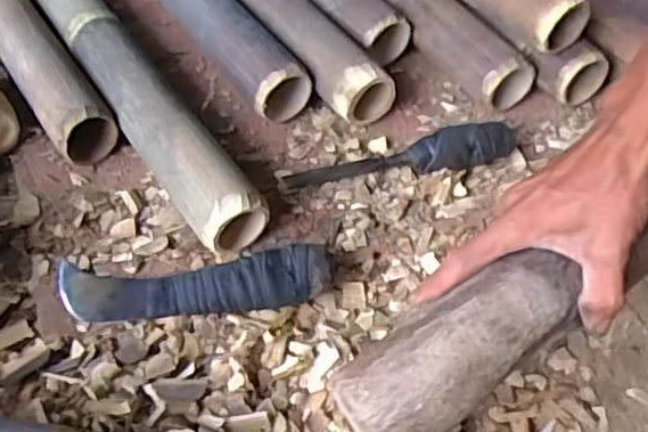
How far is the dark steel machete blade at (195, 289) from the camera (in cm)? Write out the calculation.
Opposite edges: (59, 294), (334, 274)
Actual size: about 20.9 cm
Size in the image = sqrt((334 - 59)^2 + (294 - 274)^2) = 276 px
Focal length: about 700 px
Distance from the camera = focal length * actual size / size in the image = 700 * 20.9 / 276 = 53.0 cm
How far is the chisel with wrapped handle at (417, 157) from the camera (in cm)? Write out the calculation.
Opposite edges: (279, 179), (516, 138)
Actual size: about 21.0 cm
Size in the image = sqrt((516 - 279)^2 + (179 - 138)^2) = 241 px
Distance from the camera = focal length * actual size / size in the image = 700 * 21.0 / 241 = 61.0 cm
